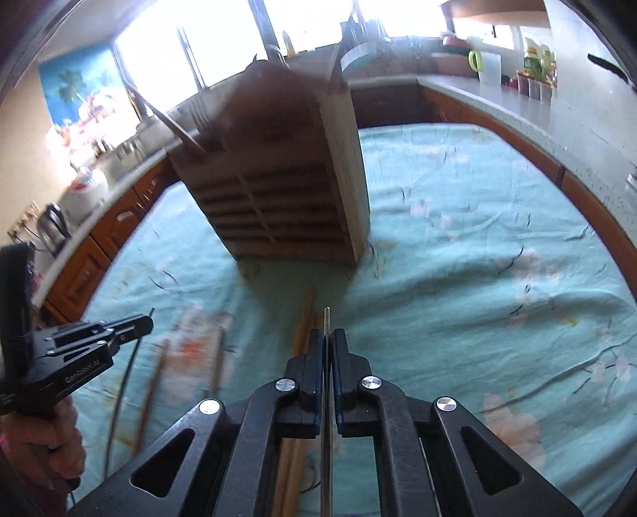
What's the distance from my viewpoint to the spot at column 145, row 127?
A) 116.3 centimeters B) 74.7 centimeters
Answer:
A
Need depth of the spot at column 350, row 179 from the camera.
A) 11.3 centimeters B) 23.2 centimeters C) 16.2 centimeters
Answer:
C
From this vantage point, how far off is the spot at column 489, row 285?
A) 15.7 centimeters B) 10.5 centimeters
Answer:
A
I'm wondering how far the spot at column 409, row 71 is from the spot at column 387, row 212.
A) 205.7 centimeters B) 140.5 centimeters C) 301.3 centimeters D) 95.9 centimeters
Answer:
B
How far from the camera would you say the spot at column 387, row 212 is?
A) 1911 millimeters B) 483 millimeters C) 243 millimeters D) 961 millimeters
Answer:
C
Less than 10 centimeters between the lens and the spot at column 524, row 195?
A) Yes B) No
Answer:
B
